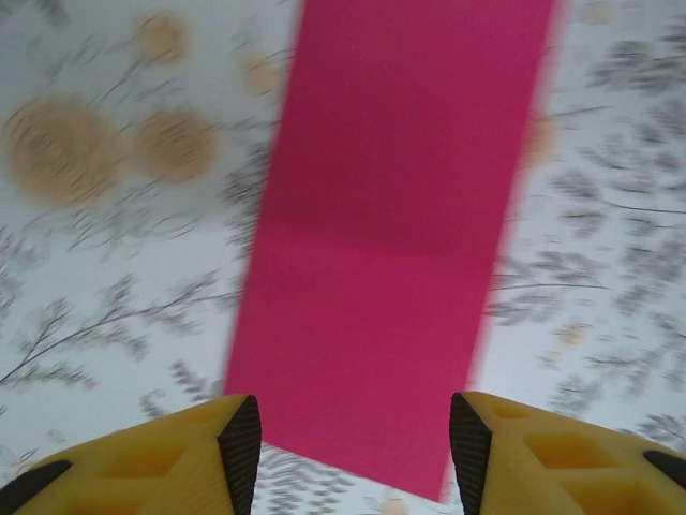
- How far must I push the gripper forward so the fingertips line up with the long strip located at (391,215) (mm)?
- about 93 mm
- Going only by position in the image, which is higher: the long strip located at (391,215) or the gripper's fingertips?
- the long strip located at (391,215)
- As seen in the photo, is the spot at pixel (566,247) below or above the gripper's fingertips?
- above
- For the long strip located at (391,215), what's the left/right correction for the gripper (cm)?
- 1.6 cm right
